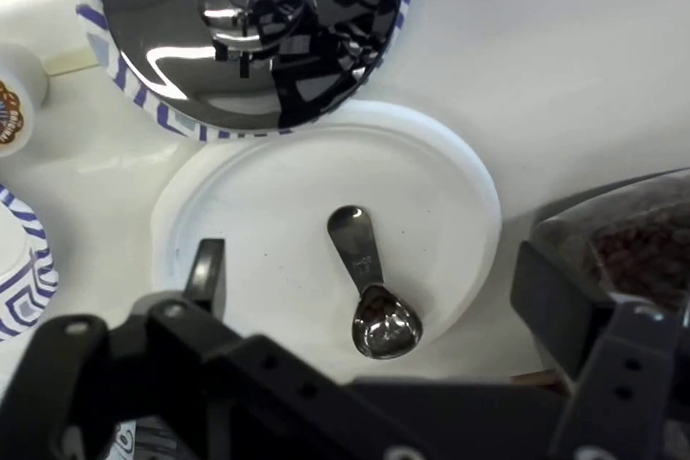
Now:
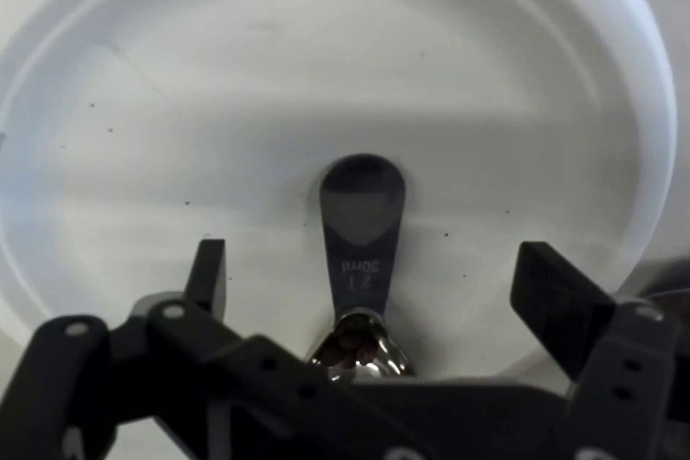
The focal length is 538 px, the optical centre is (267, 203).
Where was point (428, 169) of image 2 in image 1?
[377, 204]
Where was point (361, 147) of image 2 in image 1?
[342, 203]
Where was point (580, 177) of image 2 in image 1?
[454, 186]
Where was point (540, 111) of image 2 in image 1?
[418, 164]
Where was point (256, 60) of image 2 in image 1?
[277, 182]
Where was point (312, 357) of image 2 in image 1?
[357, 318]
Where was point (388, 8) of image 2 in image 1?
[327, 145]
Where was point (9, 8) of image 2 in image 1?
[170, 196]
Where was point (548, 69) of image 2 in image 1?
[411, 146]
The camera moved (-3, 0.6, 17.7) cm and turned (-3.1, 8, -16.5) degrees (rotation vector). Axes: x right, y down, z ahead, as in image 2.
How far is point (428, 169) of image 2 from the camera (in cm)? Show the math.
Same point in image 1: (377, 204)
Lens distortion: small
Corrected for the turn = (377, 204) rotated by (3.1, -8, 16.5) degrees = (301, 195)
Shift in x = 301 − 428 = -127 px
Pixels from centre = 301 − 267 = 34 px
Depth = (focal length × move right − pixels from centre × move ahead) ÷ shift = (538 × (-3) − 34 × 17.7) ÷ (-127) = (-1614 − 601.8) ÷ (-127) = -2215.8 ÷ (-127) = 17.4 cm
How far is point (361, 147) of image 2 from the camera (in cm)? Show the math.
Same point in image 1: (342, 203)
Lens distortion: small
Corrected for the turn = (342, 203) rotated by (3.1, -8, 16.5) degrees = (269, 185)
Shift in x = 269 − 361 = -92 px
Pixels from centre = 269 − 267 = 2 px
Depth = (focal length × move right − pixels from centre × move ahead) ÷ shift = (538 × (-3) − 2 × 17.7) ÷ (-92) = (-1614 − 35.4) ÷ (-92) = -1649.4 ÷ (-92) = 17.9 cm
